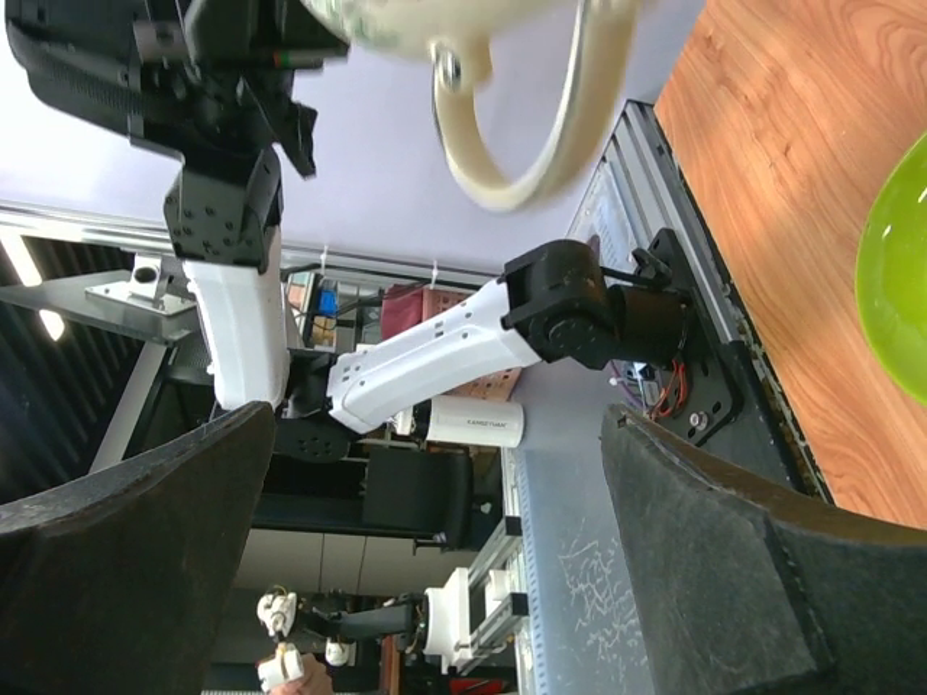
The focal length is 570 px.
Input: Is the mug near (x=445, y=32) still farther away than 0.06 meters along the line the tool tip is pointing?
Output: yep
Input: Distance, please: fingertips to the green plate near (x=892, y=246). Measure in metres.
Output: 0.264
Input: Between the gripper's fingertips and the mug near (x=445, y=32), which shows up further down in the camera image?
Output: the gripper's fingertips
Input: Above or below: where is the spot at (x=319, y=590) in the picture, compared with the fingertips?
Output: below
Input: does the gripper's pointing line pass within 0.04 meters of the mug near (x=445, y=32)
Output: nope
